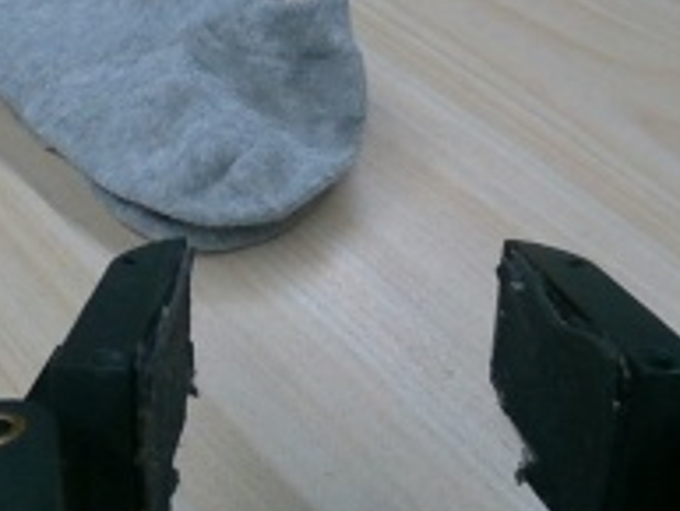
Between pixel 188,470 and pixel 216,51, the one that lies farther from the camera is pixel 216,51.
In camera coordinates, pixel 36,29 has a depth of 19.8 cm.
Pixel 325,22 appears at a camera distance of 17.9 cm.
Pixel 167,163 is at a depth of 17.5 cm.
From the lens, pixel 195,195 is about 17.4 cm away.
